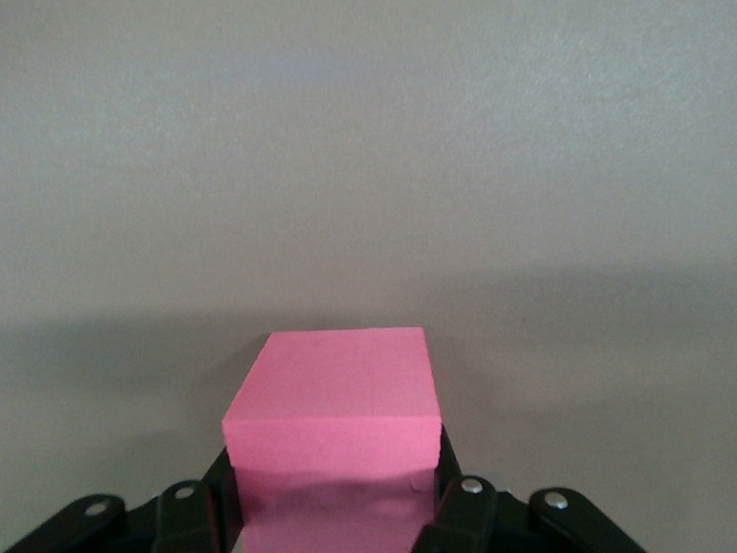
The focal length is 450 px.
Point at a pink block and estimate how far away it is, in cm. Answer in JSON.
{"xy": [331, 423], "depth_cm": 11.7}
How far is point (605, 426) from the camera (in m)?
0.183
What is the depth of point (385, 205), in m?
0.173
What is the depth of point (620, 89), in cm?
16.3
